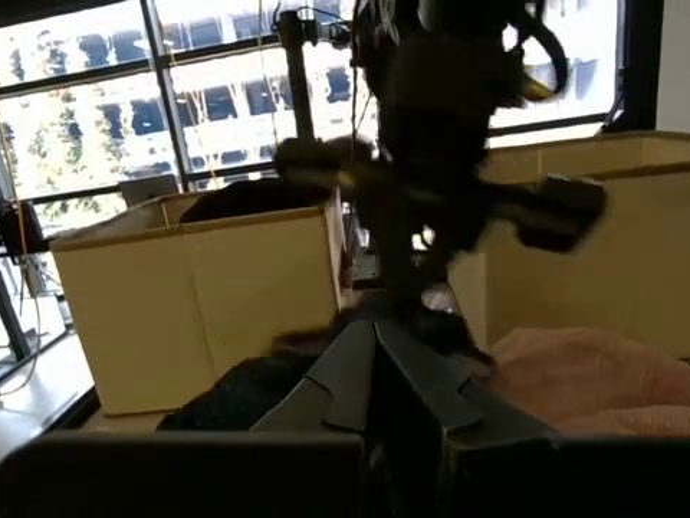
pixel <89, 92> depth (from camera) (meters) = 3.11
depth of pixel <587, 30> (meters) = 2.84
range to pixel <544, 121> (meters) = 2.97
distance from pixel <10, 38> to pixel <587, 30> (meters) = 3.72
